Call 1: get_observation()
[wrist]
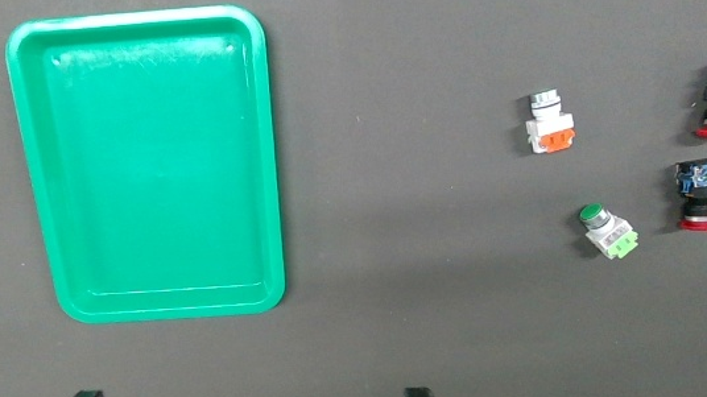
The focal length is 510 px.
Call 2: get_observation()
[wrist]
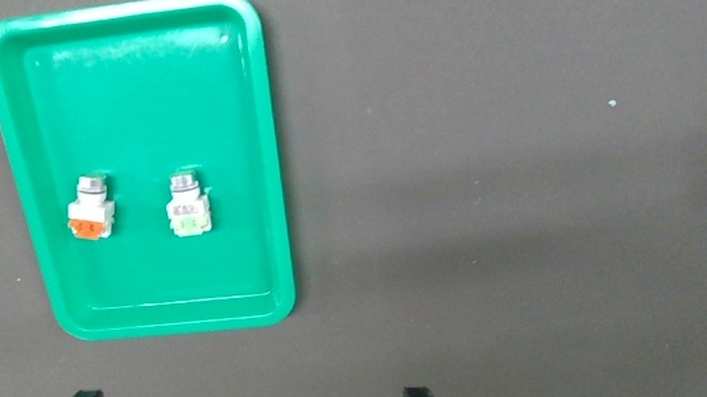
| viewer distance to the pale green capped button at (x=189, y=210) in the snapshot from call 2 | 50.9 cm |
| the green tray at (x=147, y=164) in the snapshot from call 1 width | 26.7 cm |
